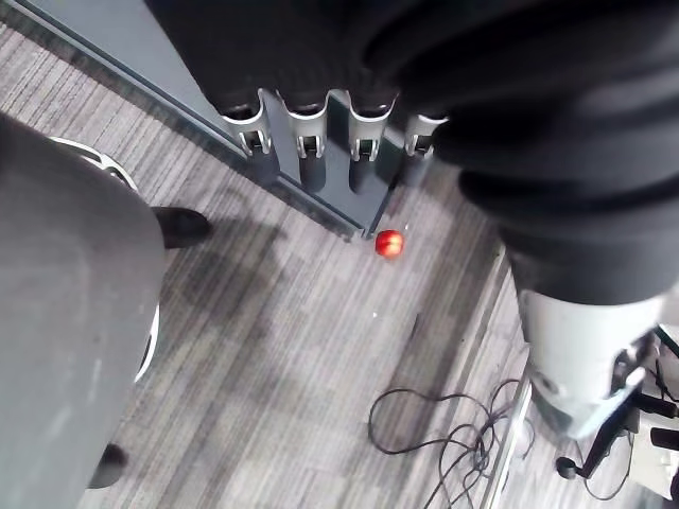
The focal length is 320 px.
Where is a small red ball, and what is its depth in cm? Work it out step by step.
Position in the image: (389, 239)
Edges: (375, 244), (403, 244)
Span in the image = 403 - 375 = 28 px
Actual span ~ 6.0 cm
Depth = focal length * actual span / span in the image = 320 * 6.0 / 28 = 68.6 cm
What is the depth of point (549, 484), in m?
0.983
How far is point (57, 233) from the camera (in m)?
0.135
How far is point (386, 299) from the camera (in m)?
0.731
